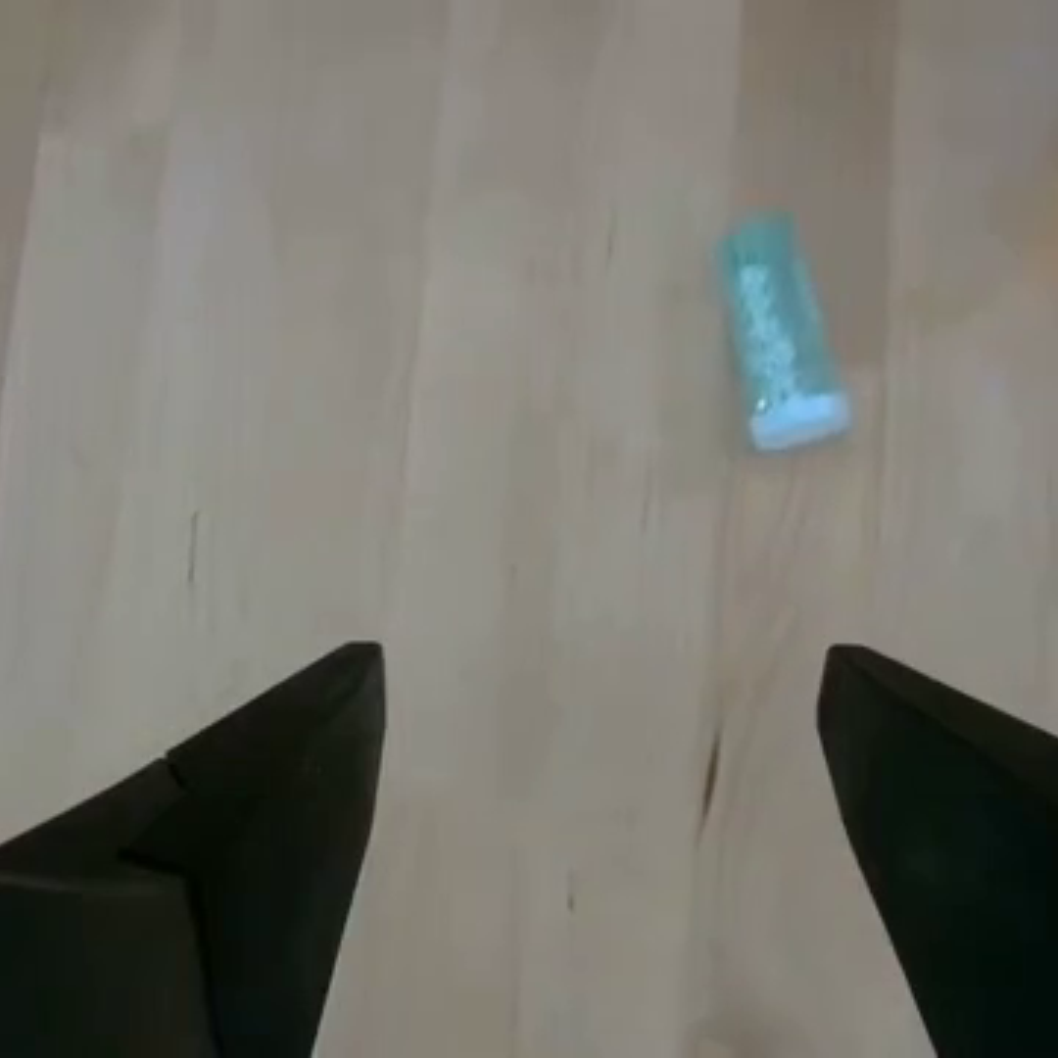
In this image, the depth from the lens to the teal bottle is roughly 27.0 centimeters.
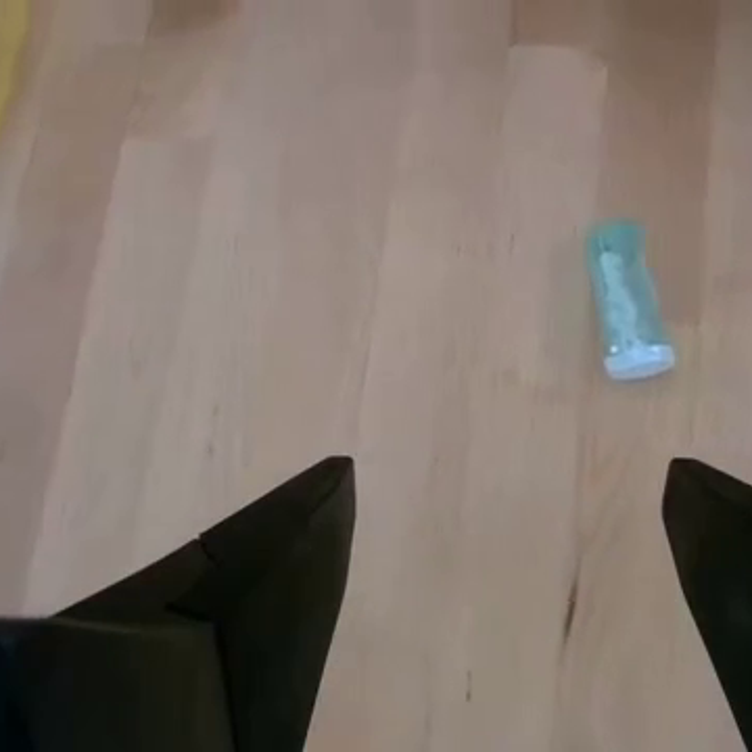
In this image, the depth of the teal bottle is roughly 27.8 centimeters.
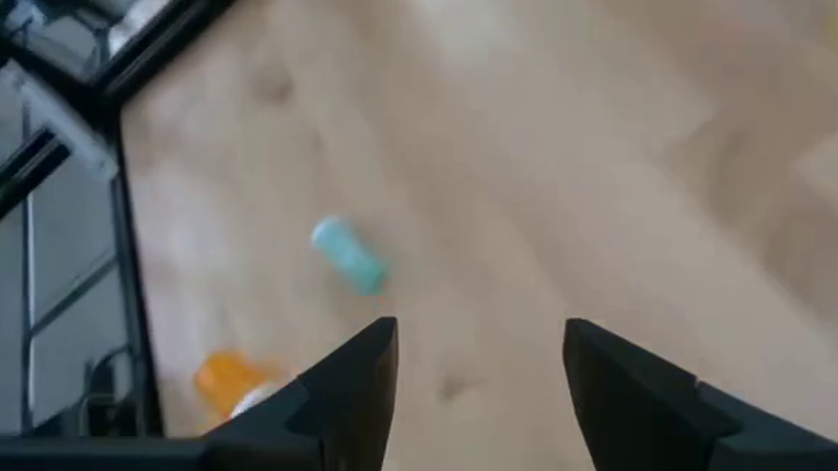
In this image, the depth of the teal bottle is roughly 34.7 centimeters.
